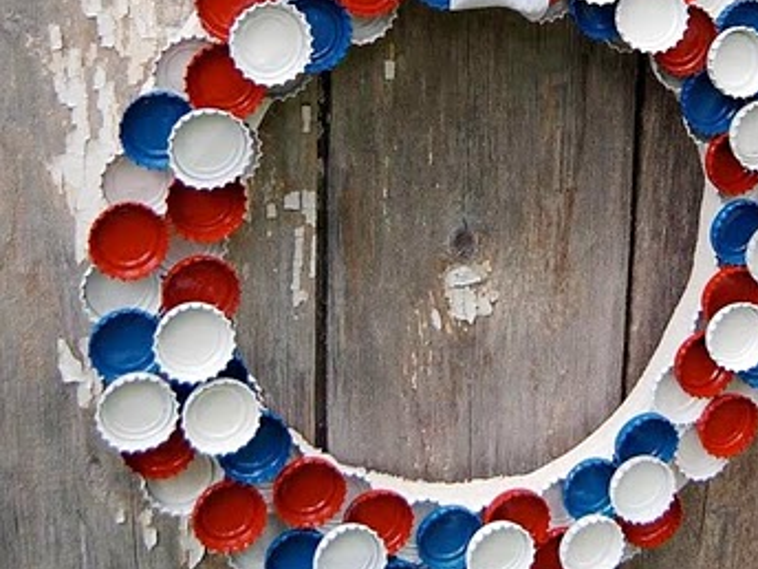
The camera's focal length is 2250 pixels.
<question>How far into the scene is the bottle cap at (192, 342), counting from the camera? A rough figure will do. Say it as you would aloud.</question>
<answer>Thirty-five inches</answer>
